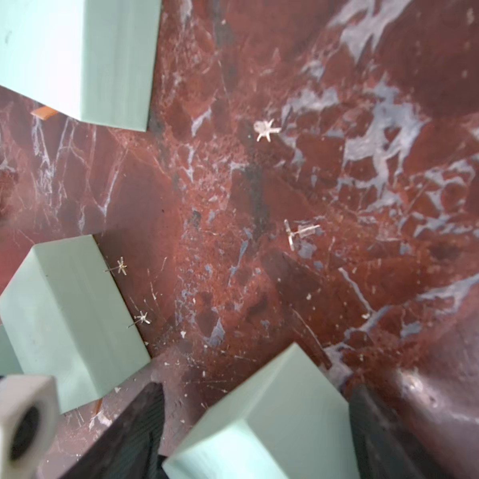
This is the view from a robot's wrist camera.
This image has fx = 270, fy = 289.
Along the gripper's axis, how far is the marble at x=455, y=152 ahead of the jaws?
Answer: 2.6 cm
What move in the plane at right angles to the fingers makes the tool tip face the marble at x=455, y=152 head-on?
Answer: 6.3 cm to the right, 7.3 cm up
